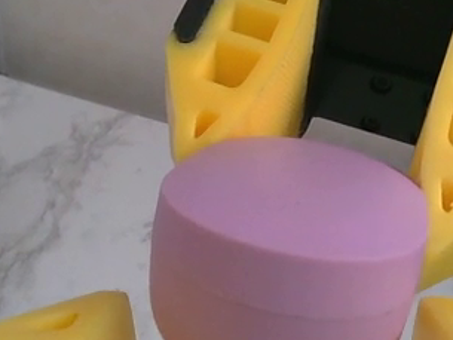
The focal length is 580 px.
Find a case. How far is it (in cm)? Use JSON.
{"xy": [287, 266], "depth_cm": 7.1}
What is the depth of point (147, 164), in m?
0.666
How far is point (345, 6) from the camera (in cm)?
16.3
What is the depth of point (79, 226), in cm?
56.9
